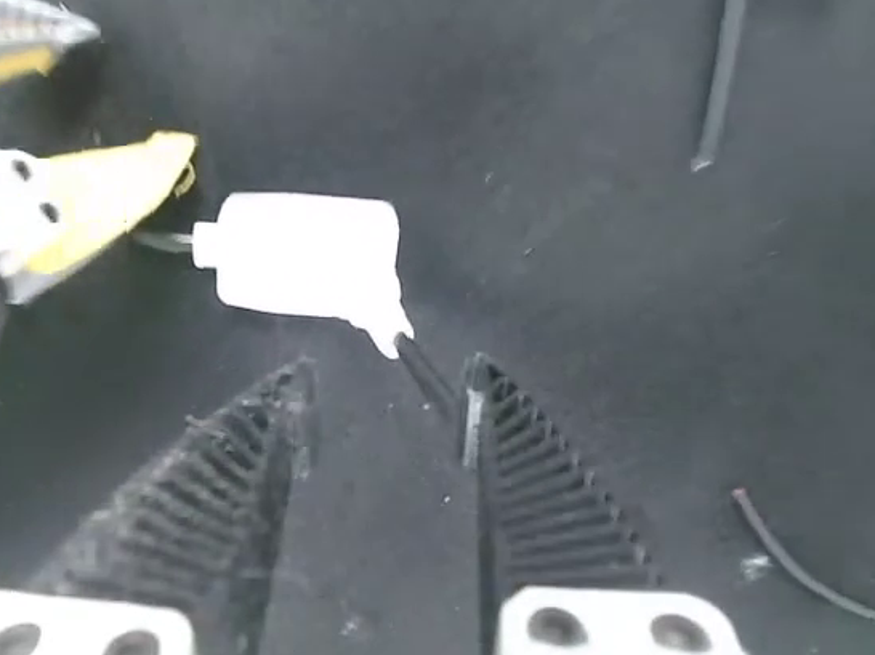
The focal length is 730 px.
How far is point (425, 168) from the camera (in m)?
0.214
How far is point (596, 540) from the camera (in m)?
0.090
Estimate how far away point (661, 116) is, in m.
0.211
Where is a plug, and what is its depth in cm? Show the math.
Pixel: (300, 252)
Endpoints: (292, 314), (330, 197)
Size in pixels = √((330 - 292)² + (314 - 197)²) = 123 px
True size ≈ 3.5 cm
Distance = focal length · true size / size in pixels = 730 · 3.5 / 123 = 20.8 cm
